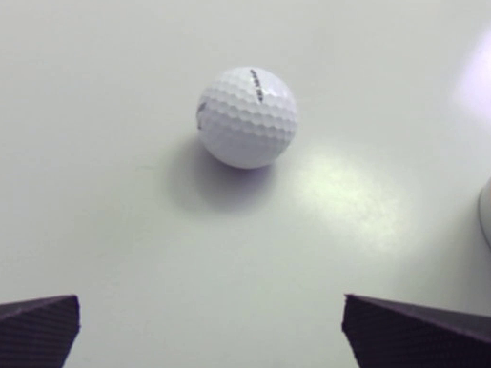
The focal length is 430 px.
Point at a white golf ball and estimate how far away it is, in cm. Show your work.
Pixel: (246, 109)
Opposite edges: (211, 153), (283, 81)
Apparent size = sqrt((283 - 211)^2 + (153 - 81)^2) = 102 px
Physical size ≈ 4.1 cm
Distance = focal length * physical size / apparent size = 430 * 4.1 / 102 = 17.3 cm
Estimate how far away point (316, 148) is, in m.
0.20
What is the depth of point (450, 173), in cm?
20.2
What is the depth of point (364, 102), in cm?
22.3
